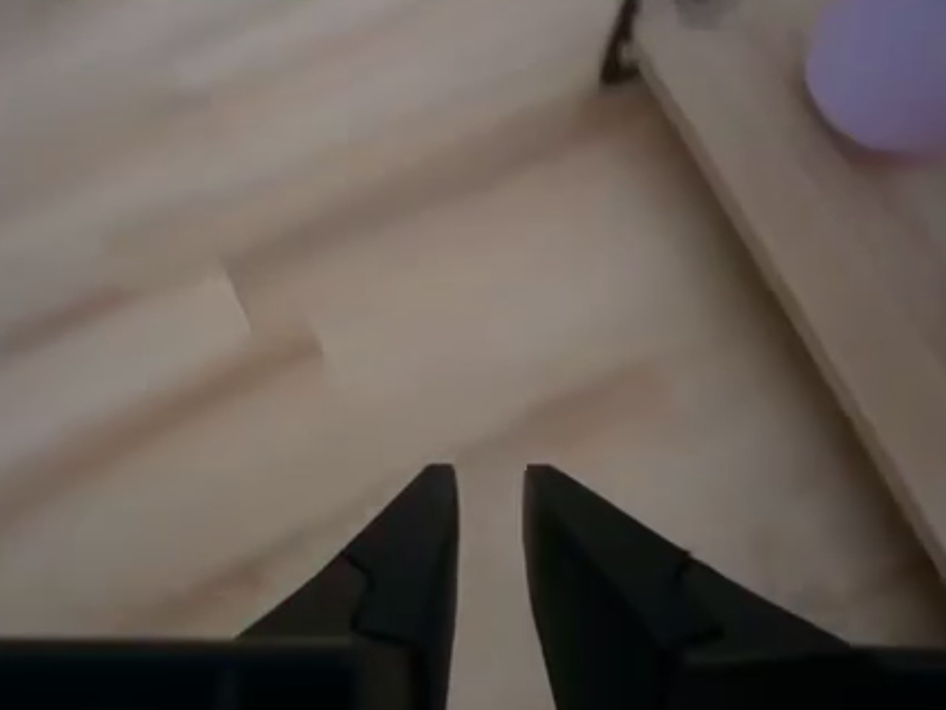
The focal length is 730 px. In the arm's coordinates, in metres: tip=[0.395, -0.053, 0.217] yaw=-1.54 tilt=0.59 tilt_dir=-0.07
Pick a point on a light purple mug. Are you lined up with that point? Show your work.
Light purple mug: at (940, 39)
Where the gripper would land: (416, 536)
Gap right in the image ≈ 0.181 m
Gap up in the image ≈ 0.169 m
Image right, in the arm's axes = (cos(yaw), sin(yaw)) = (cos(-1.54), sin(-1.54)) = (0.031, -1.000)
Image up, in the arm's axes = (-sin(yaw), cos(yaw)) = (1.000, 0.031)
Move = gap right · image right + gap up · image up = 0.181 · (0.031, -1.000) + 0.169 · (1.000, 0.031) = (0.175, -0.176) m
Goal = tip + move = (0.395, -0.053) + (0.175, -0.176) = (0.570, -0.229) m
Length of the move = √(0.175² + (-0.176)²) = 0.248 m
Lined up (within 0.02 m)? 0.248 ≥ 0.02, so no
